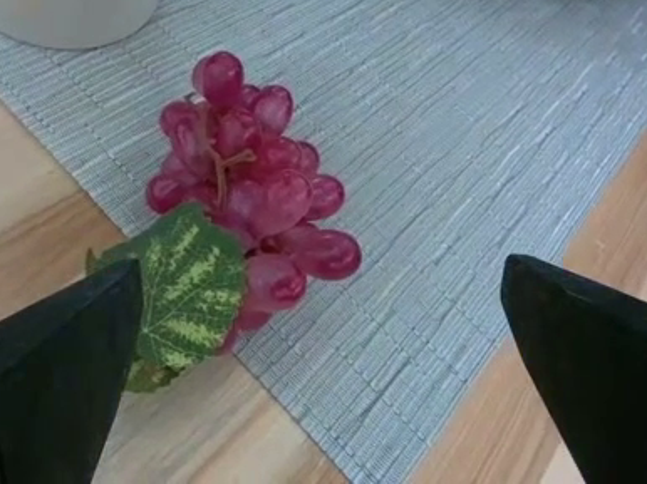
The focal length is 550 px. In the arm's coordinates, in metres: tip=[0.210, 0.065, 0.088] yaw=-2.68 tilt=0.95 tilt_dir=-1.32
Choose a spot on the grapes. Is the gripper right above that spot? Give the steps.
Grapes: at (253, 191)
Spot straight below the gripper: (222, 390)
Gap right in the image ≈ -0.003 m
Gap up in the image ≈ 0.051 m
Image right, in the arm's axes = (cos(yaw), sin(yaw)) = (cos(-2.68), sin(-2.68)) = (-0.895, -0.445)
Image up, in the arm's axes = (-sin(yaw), cos(yaw)) = (0.445, -0.895)
Move = gap right × image right + gap up × image up = -0.003 × (-0.895, -0.445) + 0.051 × (0.445, -0.895) = (0.025, -0.044) m
Target = tip + move = (0.210, 0.065) + (0.025, -0.044) = (0.235, 0.021) m
Distance to move = √(0.025² + (-0.044)²) = 0.051 m
Lined up (within 0.02 m)? 0.051 ≥ 0.02, so no
